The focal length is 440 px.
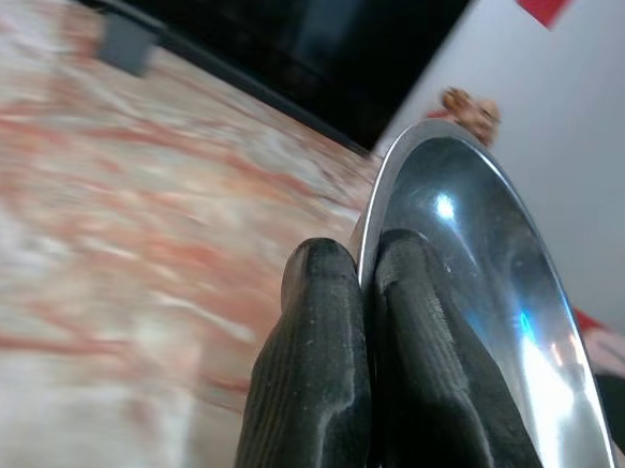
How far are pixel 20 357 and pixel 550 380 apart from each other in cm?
26.6

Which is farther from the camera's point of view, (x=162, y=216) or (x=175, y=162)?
(x=175, y=162)

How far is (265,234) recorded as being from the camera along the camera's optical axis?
45.3 centimetres

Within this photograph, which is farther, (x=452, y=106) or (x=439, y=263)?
(x=452, y=106)

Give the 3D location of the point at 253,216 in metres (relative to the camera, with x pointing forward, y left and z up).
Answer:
(0.469, 0.063, 0.018)

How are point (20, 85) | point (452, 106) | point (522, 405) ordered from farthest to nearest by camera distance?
point (452, 106)
point (20, 85)
point (522, 405)

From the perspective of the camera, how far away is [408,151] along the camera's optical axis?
0.442 feet

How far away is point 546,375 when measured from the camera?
0.708 ft

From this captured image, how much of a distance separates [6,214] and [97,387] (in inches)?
5.62

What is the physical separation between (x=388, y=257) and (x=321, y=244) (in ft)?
0.048

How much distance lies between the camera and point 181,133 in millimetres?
547

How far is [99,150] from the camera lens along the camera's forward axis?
0.413 m

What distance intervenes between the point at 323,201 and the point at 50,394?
1.464ft

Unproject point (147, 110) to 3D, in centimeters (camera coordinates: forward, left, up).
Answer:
(54.7, 20.5, 15.3)

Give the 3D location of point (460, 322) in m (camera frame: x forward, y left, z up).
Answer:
(0.067, -0.023, -0.014)

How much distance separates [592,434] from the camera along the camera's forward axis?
0.204 m

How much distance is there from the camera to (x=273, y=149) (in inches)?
26.97

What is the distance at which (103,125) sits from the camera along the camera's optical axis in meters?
0.456

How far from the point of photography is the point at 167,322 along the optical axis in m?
0.287

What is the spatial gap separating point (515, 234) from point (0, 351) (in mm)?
261

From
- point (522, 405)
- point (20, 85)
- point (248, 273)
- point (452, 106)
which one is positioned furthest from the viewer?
point (452, 106)

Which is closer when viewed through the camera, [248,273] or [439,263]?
[439,263]

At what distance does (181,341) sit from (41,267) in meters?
0.096
